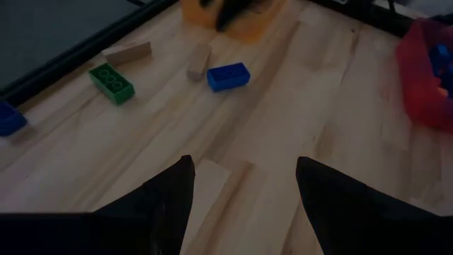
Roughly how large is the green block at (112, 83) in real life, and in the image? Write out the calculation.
Real span ≈ 6.9 cm
Opposite edges: (96, 67), (128, 99)
Span in pixels = √((128 - 96)² + (99 - 67)²) = 45 px
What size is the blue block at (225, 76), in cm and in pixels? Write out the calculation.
Real span ≈ 7.0 cm
Opposite edges: (207, 81), (249, 72)
Span in pixels = √((249 - 207)² + (81 - 72)²) = 43 px
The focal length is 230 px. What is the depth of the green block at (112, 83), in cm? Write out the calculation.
Distance = focal length × real span / span in pixels = 230 × 6.9 / 45 = 35.3 cm
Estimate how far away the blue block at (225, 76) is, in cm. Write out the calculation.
Distance = focal length × real span / span in pixels = 230 × 7.0 / 43 = 37.4 cm
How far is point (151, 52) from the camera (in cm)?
39.8
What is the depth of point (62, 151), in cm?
28.1
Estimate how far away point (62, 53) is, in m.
0.352
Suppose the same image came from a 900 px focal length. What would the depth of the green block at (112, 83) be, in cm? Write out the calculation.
Distance = focal length × real span / span in pixels = 900 × 6.9 / 45 = 138.0 cm
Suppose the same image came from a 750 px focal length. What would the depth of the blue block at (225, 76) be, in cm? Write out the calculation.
Distance = focal length × real span / span in pixels = 750 × 7.0 / 43 = 122.1 cm
